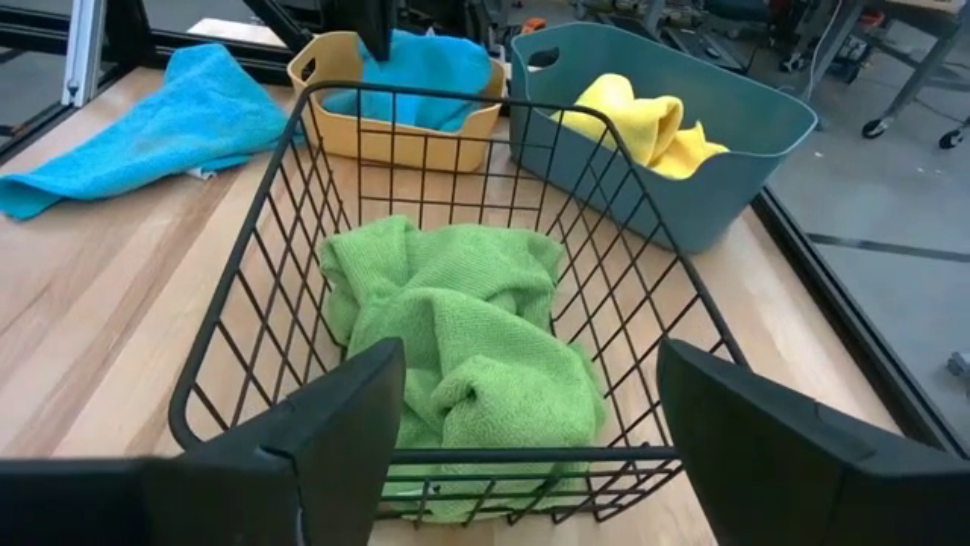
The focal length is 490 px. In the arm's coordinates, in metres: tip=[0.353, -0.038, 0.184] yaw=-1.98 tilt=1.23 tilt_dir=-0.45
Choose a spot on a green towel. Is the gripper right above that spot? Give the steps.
Green towel: at (446, 288)
Going straight down, the gripper lands: below the image
Offset right in the image ≈ -0.021 m
Offset up in the image ≈ 0.132 m
Image right, in the arm's axes = (cos(yaw), sin(yaw)) = (cos(-1.98), sin(-1.98)) = (-0.398, -0.917)
Image up, in the arm's axes = (-sin(yaw), cos(yaw)) = (0.917, -0.398)
Move = offset right × image right + offset up × image up = -0.021 × (-0.398, -0.917) + 0.132 × (0.917, -0.398) = (0.129, -0.033) m
New position = tip + move = (0.353, -0.038) + (0.129, -0.033) = (0.482, -0.071) m
Distance to move = √(0.129² + (-0.033)²) = 0.133 m
Lined up (within 0.02 m)? 0.133 ≥ 0.02, so no
